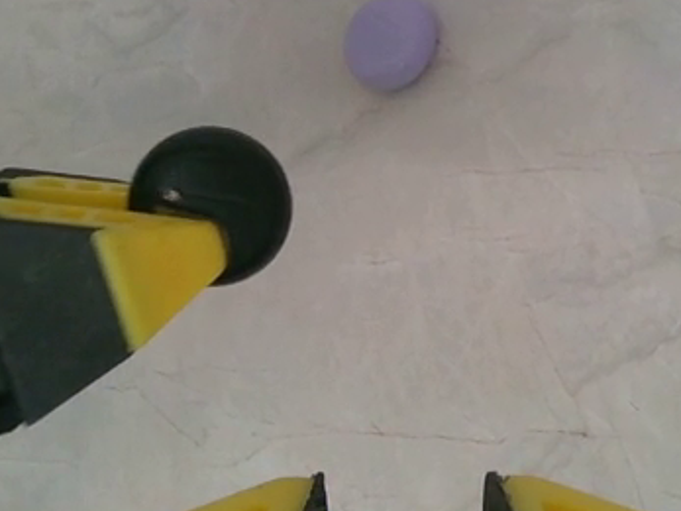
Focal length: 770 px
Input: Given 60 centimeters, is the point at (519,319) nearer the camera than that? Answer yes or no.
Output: Yes.
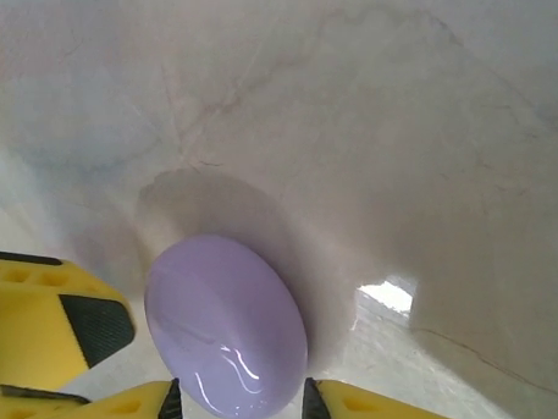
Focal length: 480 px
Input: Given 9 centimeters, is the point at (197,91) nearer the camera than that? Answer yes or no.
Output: No.
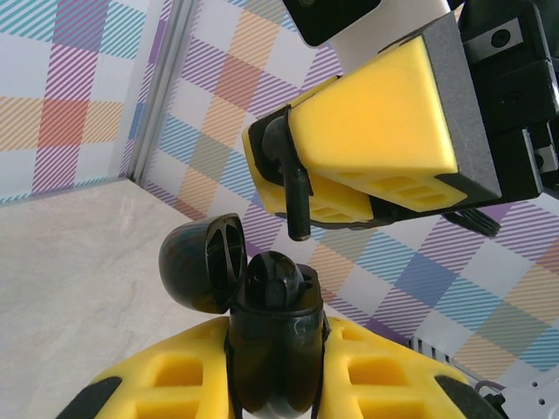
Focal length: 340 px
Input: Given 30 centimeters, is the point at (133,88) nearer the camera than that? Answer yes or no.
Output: No.
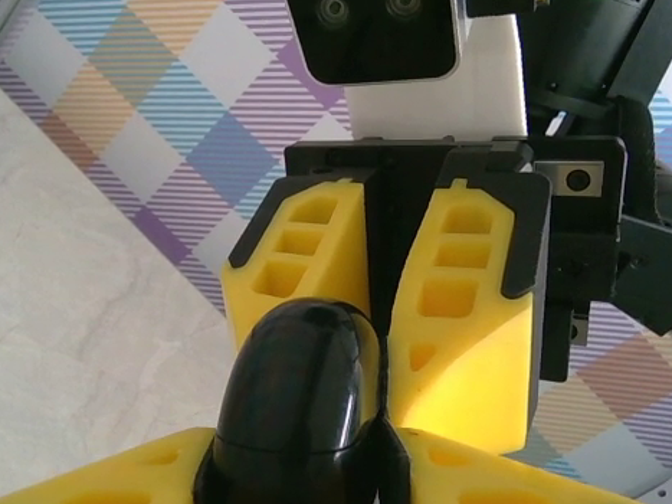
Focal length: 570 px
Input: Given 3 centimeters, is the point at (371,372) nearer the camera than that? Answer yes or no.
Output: No.
